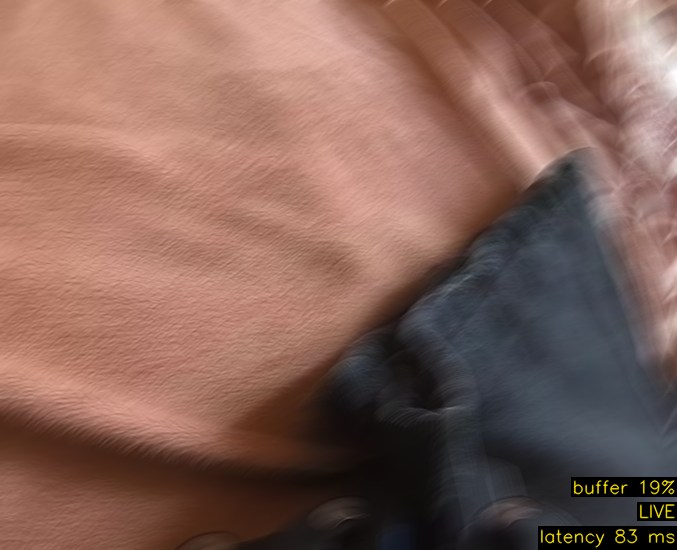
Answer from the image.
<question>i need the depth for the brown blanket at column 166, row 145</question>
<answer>111mm.</answer>
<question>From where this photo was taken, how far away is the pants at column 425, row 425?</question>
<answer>81mm.</answer>
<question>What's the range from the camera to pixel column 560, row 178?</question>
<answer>199mm.</answer>
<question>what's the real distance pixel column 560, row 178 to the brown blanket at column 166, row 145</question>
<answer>185mm.</answer>
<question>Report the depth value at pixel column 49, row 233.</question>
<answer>83mm.</answer>
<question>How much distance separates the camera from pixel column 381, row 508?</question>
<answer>78mm.</answer>
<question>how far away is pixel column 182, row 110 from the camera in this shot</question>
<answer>119mm.</answer>
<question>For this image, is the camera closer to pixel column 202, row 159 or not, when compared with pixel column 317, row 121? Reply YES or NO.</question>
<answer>YES.</answer>
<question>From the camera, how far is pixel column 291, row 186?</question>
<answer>130mm.</answer>
